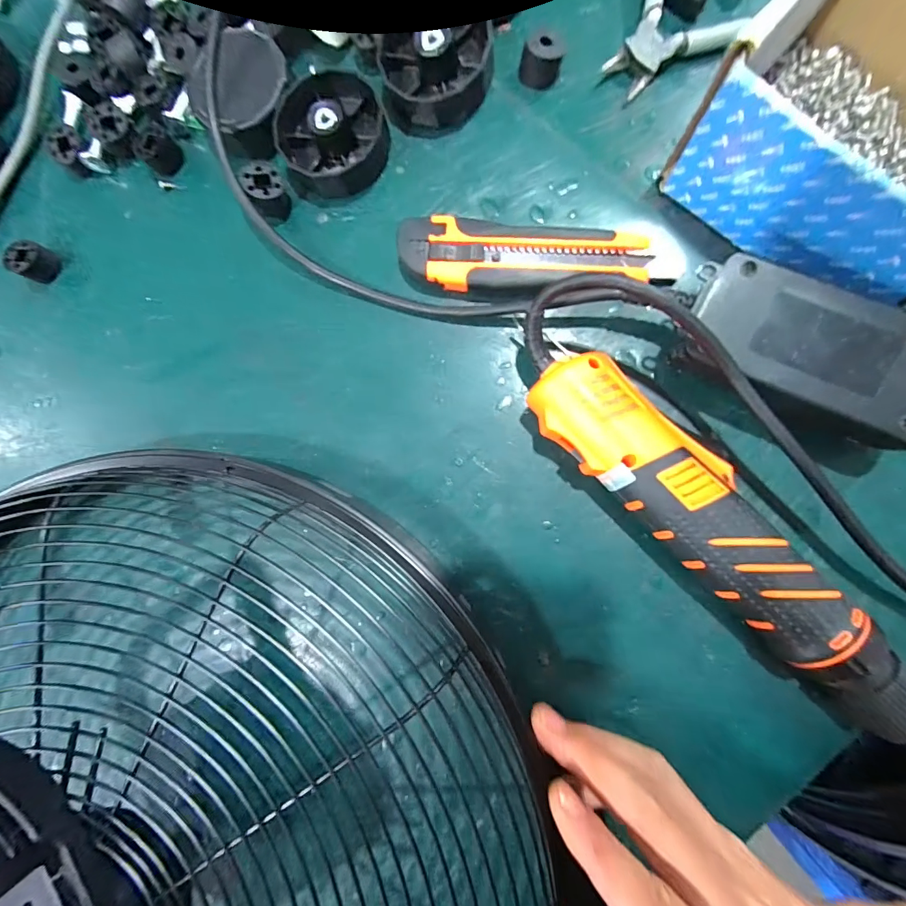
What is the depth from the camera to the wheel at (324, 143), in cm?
25.4
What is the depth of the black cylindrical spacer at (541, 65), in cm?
24.1
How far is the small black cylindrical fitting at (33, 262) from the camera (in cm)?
27.7
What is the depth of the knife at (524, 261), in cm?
23.8
